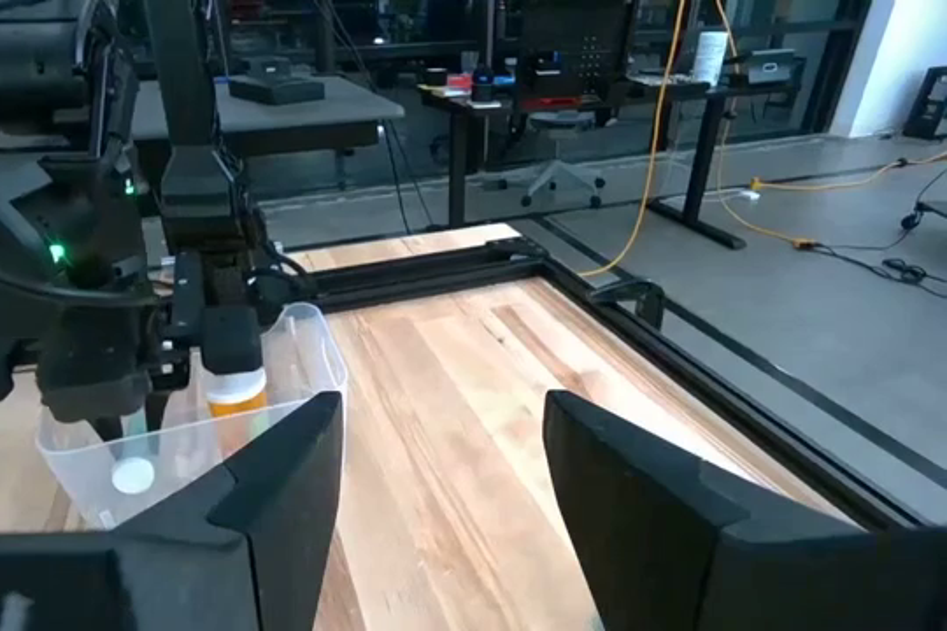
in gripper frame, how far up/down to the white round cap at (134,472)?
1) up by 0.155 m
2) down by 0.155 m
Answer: 2)
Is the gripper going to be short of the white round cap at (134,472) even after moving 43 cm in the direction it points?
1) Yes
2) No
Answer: 2)
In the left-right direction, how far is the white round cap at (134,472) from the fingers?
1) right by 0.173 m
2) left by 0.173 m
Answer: 2)
